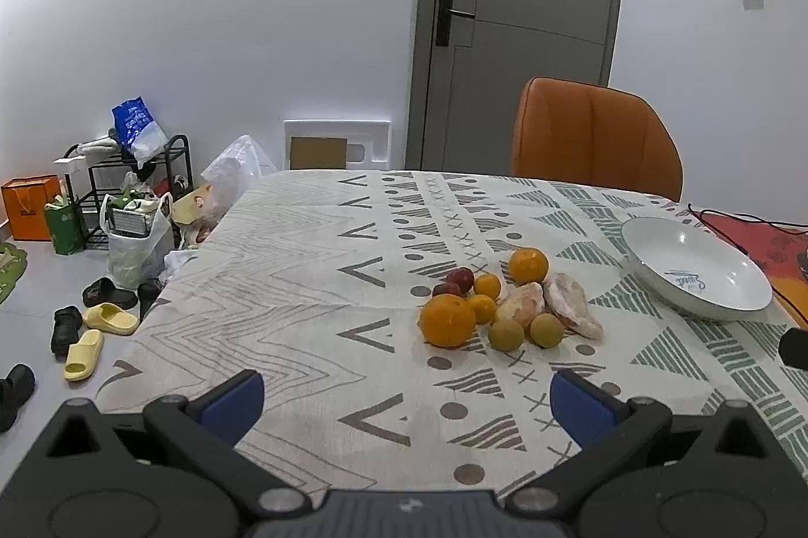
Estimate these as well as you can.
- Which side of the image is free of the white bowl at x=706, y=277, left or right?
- left
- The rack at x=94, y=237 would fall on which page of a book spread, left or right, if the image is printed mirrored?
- right
